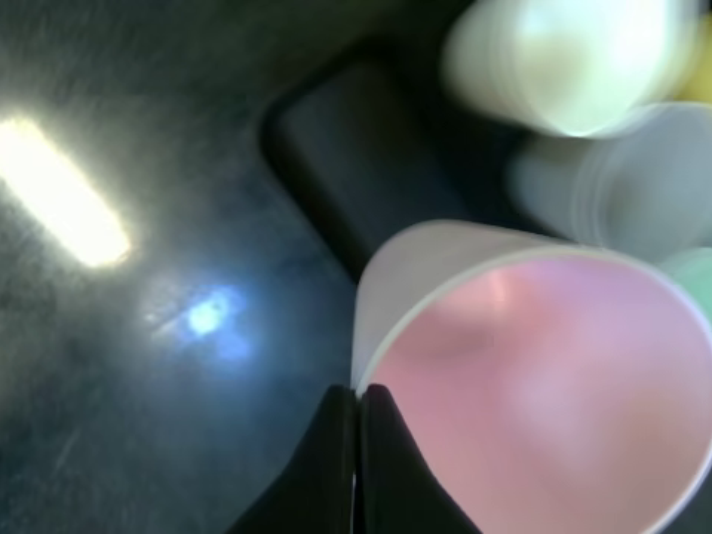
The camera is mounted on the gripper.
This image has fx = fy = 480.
[request] Give me the depth of point <66, 371>.
[reply] 0.263 m
[request] Checking: how far is the pink cup near <542, 392> from my camera right now?
[reply] 0.143 m
[request] Depth estimate for point <570, 177>, please.
[reply] 0.237 m
[request] From the camera, how far is point <344, 91>?
[reply] 0.265 m
